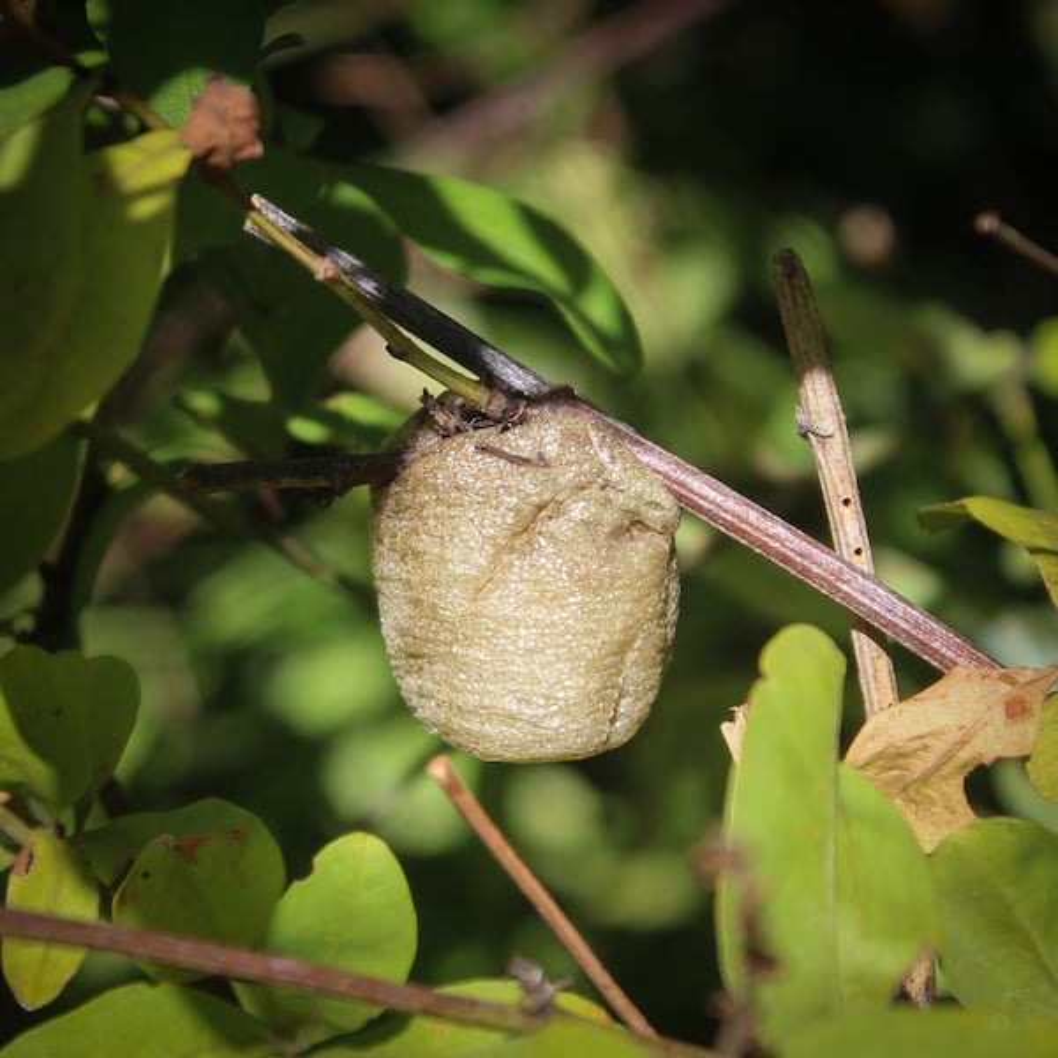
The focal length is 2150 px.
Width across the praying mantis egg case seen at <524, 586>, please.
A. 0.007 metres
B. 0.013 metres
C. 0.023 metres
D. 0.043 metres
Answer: C
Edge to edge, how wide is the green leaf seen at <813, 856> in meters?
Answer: 0.014 metres.
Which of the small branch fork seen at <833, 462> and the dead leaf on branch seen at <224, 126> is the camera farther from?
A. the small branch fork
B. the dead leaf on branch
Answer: A
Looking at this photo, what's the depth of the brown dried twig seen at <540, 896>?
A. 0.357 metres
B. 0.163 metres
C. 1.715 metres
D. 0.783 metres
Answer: B
